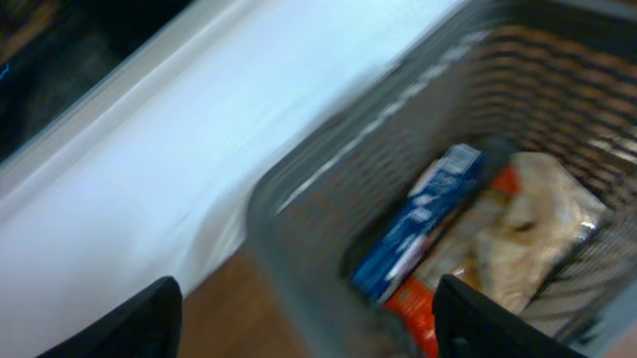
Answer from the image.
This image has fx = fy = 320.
Query: What's the z-distance of pixel (523, 80) from the camera?
Result: 0.445 m.
Query: Pixel (475, 55) closer than 1 m to the lens? Yes or no?
Result: Yes.
Query: Would pixel (290, 217) be more than 0.2 m from the camera in this shot? Yes or no?
Result: Yes.
Query: Could you estimate how far pixel (288, 75) is from the camera?
Result: 0.478 m.
Query: Could you estimate how far pixel (549, 87) is from the camera?
Result: 0.427 m.
Query: How much distance lies between pixel (290, 217) and pixel (288, 75), point to point?
Result: 0.216 m.
